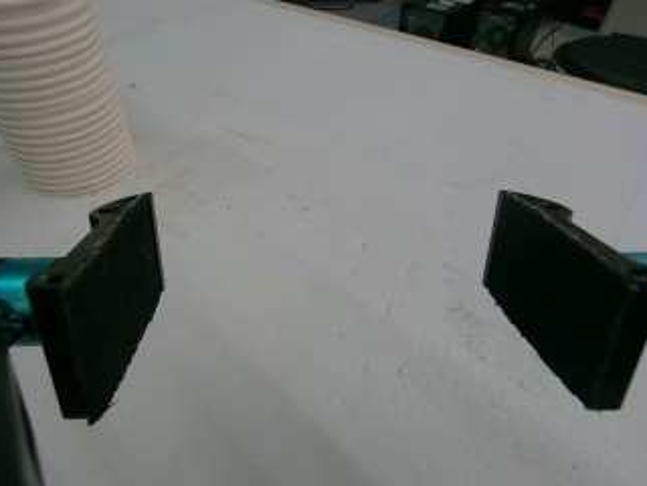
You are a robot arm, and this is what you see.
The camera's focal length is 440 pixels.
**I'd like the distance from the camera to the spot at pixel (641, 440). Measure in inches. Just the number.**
6.7

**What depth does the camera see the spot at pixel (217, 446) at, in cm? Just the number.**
15.8

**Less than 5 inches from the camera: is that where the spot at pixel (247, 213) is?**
nope

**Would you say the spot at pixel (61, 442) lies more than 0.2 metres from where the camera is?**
nope

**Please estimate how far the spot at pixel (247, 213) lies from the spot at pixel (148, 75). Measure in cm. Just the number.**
21.8

